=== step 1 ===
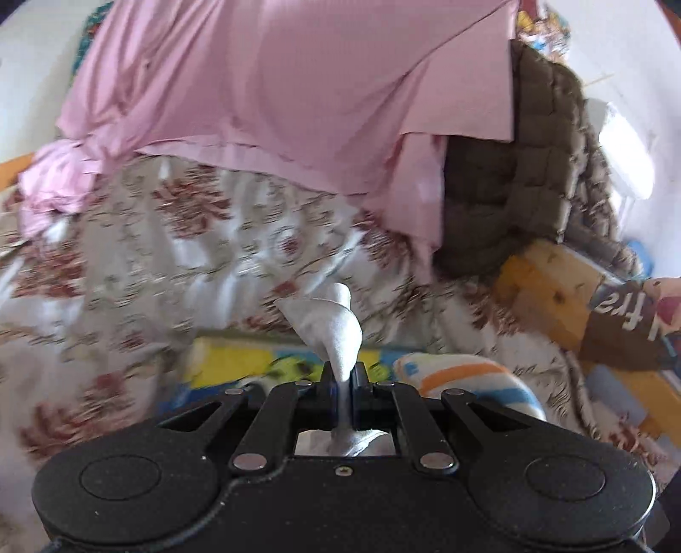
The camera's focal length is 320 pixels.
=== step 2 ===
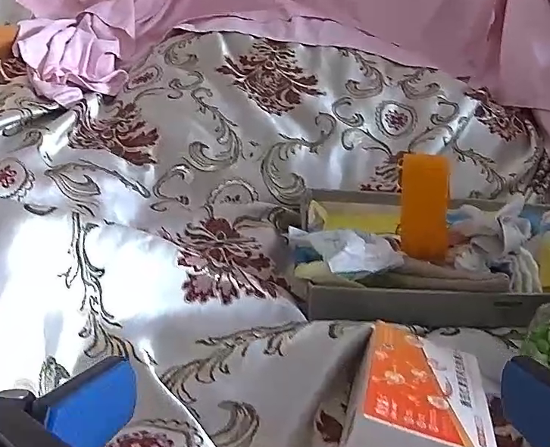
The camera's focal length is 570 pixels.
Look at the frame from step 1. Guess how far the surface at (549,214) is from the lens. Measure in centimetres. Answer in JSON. {"answer_cm": 50.3}
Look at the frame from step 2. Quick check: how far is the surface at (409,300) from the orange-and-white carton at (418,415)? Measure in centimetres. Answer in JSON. {"answer_cm": 17.3}
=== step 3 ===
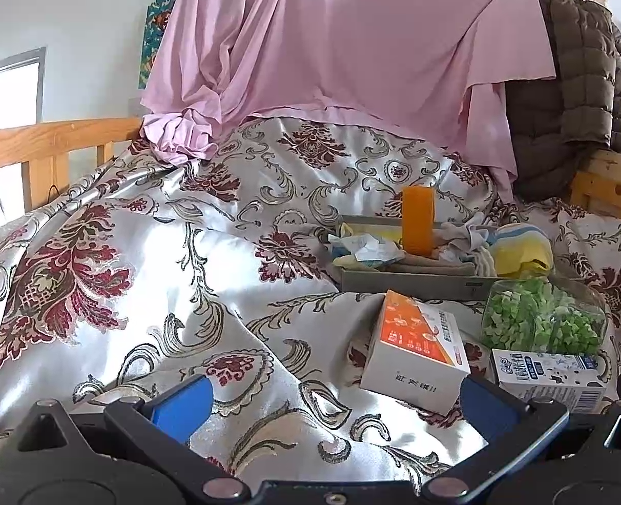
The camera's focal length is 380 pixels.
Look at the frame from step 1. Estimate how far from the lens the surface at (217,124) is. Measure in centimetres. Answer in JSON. {"answer_cm": 66.0}
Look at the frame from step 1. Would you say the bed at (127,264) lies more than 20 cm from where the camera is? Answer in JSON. {"answer": true}
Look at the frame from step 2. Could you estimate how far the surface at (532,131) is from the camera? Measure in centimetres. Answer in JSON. {"answer_cm": 84.8}
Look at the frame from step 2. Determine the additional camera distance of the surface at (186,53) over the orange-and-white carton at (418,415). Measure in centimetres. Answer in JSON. {"answer_cm": 60.6}
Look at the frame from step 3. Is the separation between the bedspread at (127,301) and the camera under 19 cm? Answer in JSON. {"answer": false}
